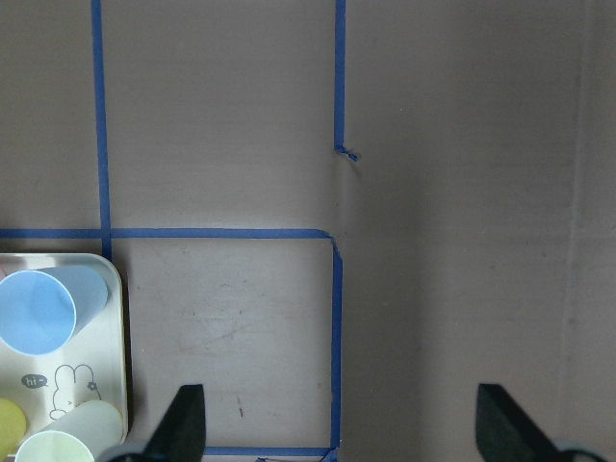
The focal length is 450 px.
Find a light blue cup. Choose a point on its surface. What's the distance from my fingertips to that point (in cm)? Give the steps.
Where the fingertips would meet: at (344, 392), depth ≈ 16.0 cm
Light blue cup: at (48, 303), depth ≈ 44.8 cm
Ahead = object depth - fingertip depth = 44.8 - 16.0 = 28.8 cm
Right of the fingertips ≈ -27.8 cm
Down from the fingertips ≈ 1.6 cm
Total distance = sqrt(ahead^2 + right^2 + down^2) = sqrt(28.8^2 + (-27.8)^2 + 1.6^2) = 40.1 cm
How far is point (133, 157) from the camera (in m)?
0.448
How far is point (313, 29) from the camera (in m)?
0.432
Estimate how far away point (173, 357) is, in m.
0.472
